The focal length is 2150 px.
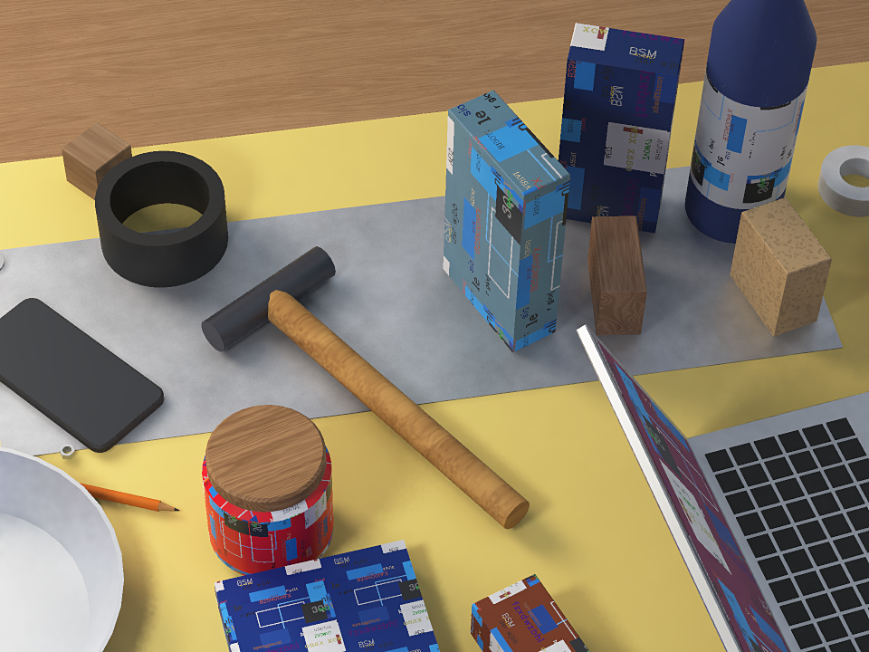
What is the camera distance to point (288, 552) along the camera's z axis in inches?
57.19

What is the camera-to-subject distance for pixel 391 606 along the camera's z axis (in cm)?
144.5

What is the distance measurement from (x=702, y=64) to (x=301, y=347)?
4.814ft

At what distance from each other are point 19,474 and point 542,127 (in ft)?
1.75

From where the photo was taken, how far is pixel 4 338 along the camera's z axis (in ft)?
5.25

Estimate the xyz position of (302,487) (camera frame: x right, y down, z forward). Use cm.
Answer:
(-8.7, 10.6, 141.4)

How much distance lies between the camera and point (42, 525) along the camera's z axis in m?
1.50

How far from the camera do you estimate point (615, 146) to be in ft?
5.32

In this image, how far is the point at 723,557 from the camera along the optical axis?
1.39 m

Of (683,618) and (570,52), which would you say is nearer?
(683,618)

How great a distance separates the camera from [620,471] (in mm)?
1544

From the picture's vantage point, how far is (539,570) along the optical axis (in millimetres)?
1490

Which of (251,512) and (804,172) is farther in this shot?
(804,172)

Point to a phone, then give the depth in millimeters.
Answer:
(72, 377), 1578 millimeters

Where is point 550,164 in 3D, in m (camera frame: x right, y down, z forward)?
(0.081, -0.112, 1.493)

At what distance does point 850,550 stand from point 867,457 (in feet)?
0.27

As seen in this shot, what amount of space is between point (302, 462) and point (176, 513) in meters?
0.14

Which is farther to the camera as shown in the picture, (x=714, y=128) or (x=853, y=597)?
(x=714, y=128)
